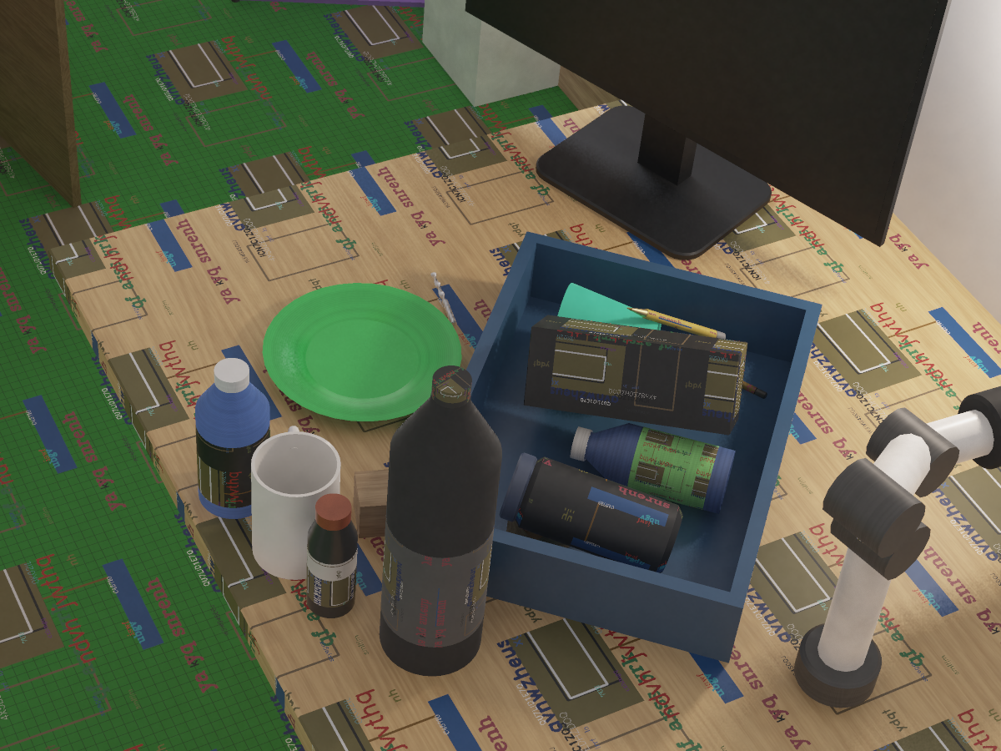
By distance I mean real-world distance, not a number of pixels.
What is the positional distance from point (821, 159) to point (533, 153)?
353 mm

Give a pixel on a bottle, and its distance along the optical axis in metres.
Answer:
(331, 558), 1.697 metres

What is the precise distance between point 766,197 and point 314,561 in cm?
74.4

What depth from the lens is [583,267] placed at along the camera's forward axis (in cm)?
201.5

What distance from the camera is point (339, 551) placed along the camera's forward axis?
1694 millimetres

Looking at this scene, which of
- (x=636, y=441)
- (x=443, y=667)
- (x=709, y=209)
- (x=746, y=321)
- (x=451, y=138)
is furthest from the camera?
(x=451, y=138)

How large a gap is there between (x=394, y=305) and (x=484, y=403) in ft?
0.505

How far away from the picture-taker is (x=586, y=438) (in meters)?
1.865

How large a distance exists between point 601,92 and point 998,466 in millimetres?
1598

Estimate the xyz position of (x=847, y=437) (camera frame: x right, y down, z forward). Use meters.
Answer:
(0.334, 0.060, 1.958)

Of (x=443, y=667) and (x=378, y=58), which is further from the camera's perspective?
(x=378, y=58)

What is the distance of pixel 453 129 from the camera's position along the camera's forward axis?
3271mm

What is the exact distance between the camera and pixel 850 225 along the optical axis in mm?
2043

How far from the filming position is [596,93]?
128.09 inches

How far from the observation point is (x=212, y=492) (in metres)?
1.806

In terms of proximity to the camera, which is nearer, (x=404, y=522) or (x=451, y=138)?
(x=404, y=522)

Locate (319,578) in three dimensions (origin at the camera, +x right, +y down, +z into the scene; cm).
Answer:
(-15.4, 17.2, 171.9)

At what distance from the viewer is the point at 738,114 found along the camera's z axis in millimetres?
2067
